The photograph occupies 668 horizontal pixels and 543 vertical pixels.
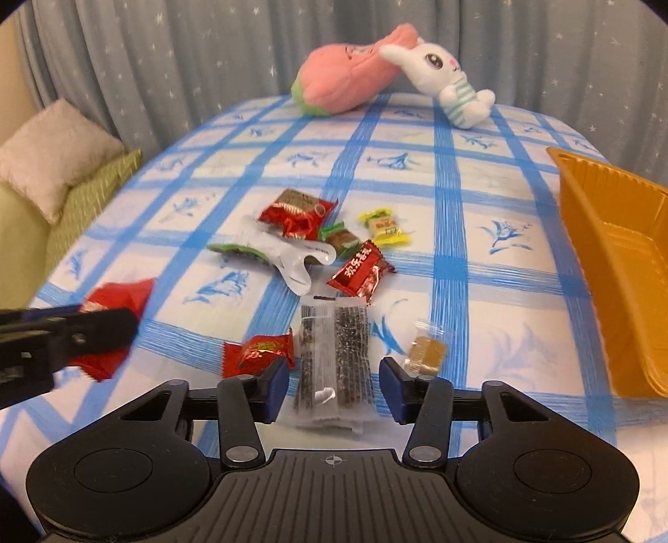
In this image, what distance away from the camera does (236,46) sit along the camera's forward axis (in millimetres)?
598

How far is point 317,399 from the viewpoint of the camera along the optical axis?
15.5cm

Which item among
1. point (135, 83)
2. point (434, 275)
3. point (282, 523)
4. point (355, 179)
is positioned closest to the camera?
point (282, 523)

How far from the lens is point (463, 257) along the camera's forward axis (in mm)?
240

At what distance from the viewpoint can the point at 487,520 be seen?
0.120 feet

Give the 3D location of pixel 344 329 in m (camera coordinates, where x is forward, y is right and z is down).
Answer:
(0.182, 0.007, 0.023)

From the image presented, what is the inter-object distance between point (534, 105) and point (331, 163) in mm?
612

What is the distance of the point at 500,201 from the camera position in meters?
0.287

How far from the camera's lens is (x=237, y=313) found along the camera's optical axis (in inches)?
8.85

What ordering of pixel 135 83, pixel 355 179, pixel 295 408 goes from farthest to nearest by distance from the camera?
pixel 135 83, pixel 355 179, pixel 295 408

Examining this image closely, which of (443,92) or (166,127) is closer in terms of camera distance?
(443,92)

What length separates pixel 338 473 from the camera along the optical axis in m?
0.052

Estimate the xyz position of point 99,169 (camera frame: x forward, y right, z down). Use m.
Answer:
(0.799, -0.810, -0.414)

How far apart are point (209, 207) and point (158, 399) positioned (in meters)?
0.296

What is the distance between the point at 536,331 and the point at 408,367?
3.99 inches

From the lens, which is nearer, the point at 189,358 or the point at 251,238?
the point at 189,358

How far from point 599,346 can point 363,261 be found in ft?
0.641

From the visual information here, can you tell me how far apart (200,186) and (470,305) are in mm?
346

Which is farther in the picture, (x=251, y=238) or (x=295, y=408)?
(x=251, y=238)

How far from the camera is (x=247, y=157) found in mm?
403

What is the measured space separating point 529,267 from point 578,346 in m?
0.082

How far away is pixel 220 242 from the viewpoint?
28.4cm

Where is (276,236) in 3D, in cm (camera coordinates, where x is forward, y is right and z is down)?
(24.5, -4.5, -4.3)
